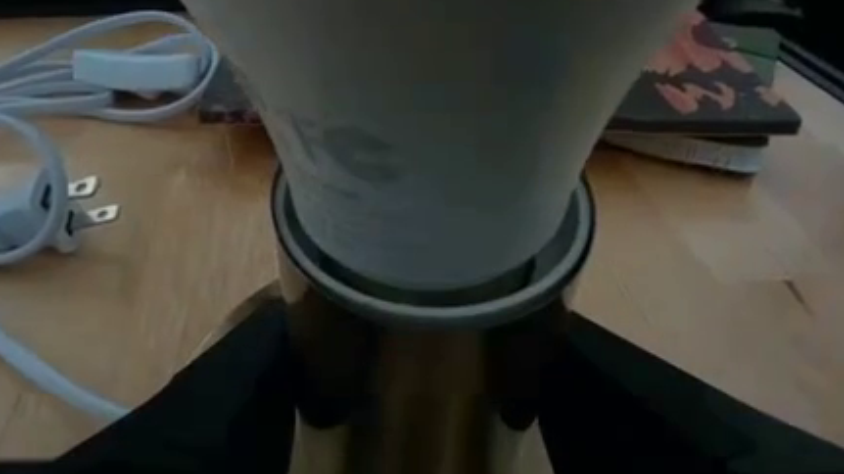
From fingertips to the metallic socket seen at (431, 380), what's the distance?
33 mm

